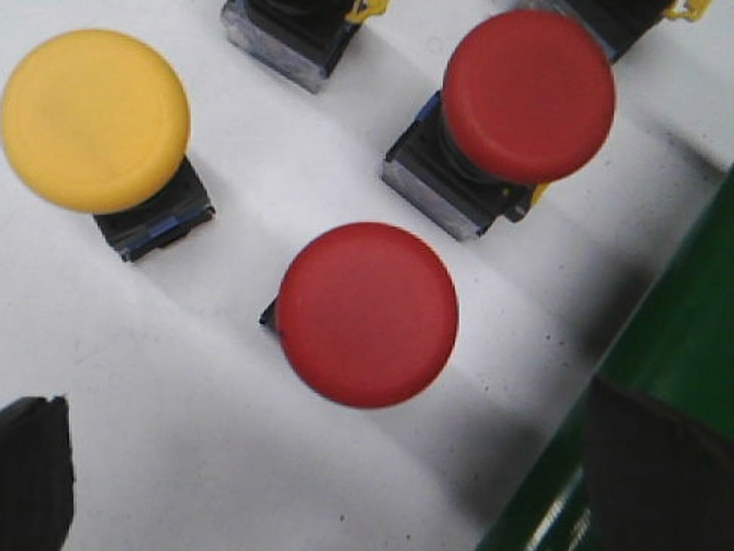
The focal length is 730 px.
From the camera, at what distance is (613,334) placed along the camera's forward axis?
23.7 cm

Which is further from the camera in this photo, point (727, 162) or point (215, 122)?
point (727, 162)

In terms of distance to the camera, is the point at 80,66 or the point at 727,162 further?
the point at 727,162

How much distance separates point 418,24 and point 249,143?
6.8 cm

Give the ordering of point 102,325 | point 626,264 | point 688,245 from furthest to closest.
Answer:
point 626,264
point 102,325
point 688,245

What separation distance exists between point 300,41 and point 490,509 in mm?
147

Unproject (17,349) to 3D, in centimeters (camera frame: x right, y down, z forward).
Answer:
(-10.2, 2.2, 21.2)

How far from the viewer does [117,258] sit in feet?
0.717

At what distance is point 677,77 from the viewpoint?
9.88 inches

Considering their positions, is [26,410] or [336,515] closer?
[26,410]

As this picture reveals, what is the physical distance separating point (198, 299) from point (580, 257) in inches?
4.75

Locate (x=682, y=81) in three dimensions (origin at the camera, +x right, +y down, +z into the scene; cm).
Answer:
(10.4, -6.4, 25.1)

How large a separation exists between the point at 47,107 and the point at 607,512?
0.412ft

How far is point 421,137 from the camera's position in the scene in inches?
7.73

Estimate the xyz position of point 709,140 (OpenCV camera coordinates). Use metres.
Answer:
(0.112, -0.044, 0.250)

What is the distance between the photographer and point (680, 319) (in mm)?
169

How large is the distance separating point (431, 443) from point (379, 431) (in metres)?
0.016

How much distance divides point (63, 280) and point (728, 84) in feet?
0.731

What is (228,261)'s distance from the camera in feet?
0.732

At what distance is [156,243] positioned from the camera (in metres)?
0.205

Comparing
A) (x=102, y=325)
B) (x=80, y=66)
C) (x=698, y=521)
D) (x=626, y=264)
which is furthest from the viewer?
(x=626, y=264)

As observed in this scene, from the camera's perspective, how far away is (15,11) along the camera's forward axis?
223 millimetres

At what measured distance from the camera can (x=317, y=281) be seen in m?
0.151
